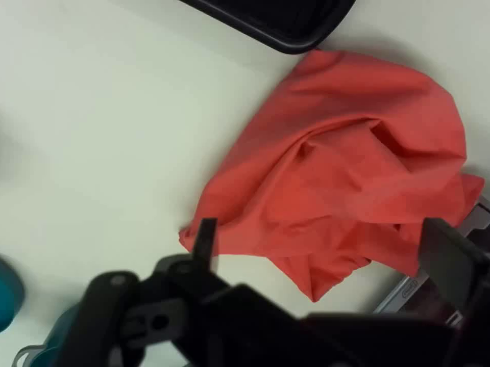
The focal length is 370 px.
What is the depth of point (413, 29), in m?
0.382
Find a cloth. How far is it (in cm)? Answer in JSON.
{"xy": [338, 171], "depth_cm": 32.1}
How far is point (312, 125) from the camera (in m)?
0.329
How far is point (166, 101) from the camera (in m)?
0.397
